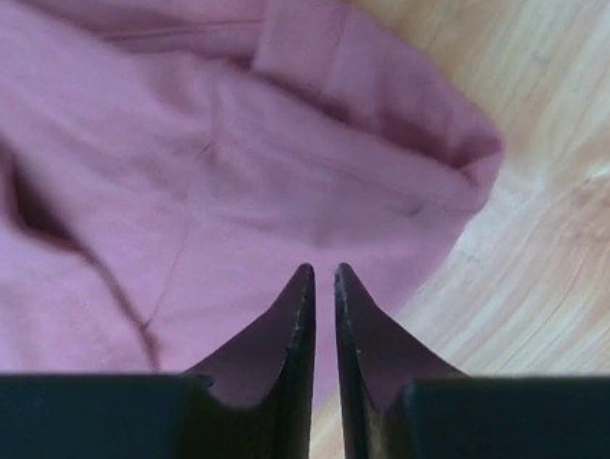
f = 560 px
Quick check: how far is pixel (597, 367) from pixel (328, 420) in centimetres? Tell me briefly.

Somewhere around 10.0 cm.

Could you check which is nearer to the camera, pixel (390, 308) or pixel (453, 199)? Tell me briefly.

Should be pixel (453, 199).

At what distance from the camera does pixel (328, 420) appear in centimetres? Tell me briefly.

The depth is 21.9 cm.

Am I right that pixel (188, 62) is closer to the camera than pixel (597, 367), or not? (yes/no)

Yes.

For pixel (508, 13) and pixel (46, 322), whose distance to the camera is larger? Tell me briefly.

I think pixel (46, 322).

How much distance lies between pixel (188, 62) and pixel (453, 199), point to point in centimetres? Tell me briefly.

7.8 cm or so.

How far is it from pixel (390, 308) over to pixel (46, 322) in centimetres? Tell me briefly.

Around 13.9 cm.

